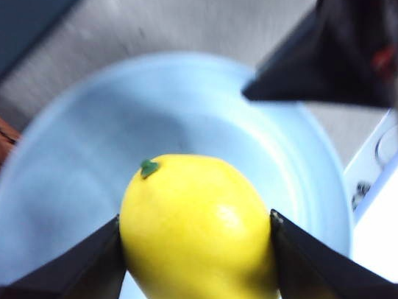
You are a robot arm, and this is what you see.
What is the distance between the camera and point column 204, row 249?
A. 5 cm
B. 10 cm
B.
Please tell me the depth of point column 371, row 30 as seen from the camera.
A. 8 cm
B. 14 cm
B.
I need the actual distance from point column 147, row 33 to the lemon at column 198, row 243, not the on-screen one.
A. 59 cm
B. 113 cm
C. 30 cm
C.
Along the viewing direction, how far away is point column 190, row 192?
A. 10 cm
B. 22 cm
A.
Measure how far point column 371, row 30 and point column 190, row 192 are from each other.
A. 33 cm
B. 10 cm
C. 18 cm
B.
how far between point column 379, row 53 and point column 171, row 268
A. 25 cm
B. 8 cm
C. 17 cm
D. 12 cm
D.
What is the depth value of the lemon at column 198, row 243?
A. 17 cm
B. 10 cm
B.
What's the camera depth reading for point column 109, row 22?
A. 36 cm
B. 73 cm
A.
